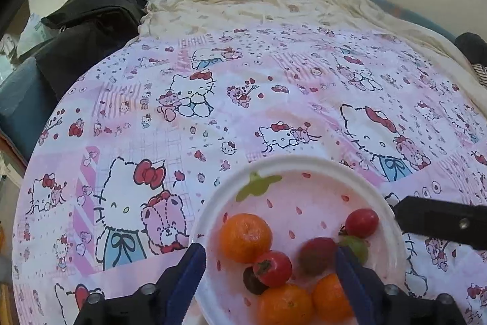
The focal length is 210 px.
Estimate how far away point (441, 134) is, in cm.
27.2
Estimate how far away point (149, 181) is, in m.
0.194
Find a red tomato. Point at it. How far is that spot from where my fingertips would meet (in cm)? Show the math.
Where the fingertips would meet: at (269, 247), depth ≈ 13.1 cm
Red tomato: at (272, 268), depth ≈ 14.9 cm
Forward = object depth − fingertip depth = 14.9 − 13.1 = 1.8 cm
Right of the fingertips ≈ 0.3 cm
Down from the fingertips ≈ 2.2 cm
Straight-line distance = √(forward² + right² + down²) = √(1.8² + 0.3² + 2.2²) = 2.9 cm
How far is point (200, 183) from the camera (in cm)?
20.3
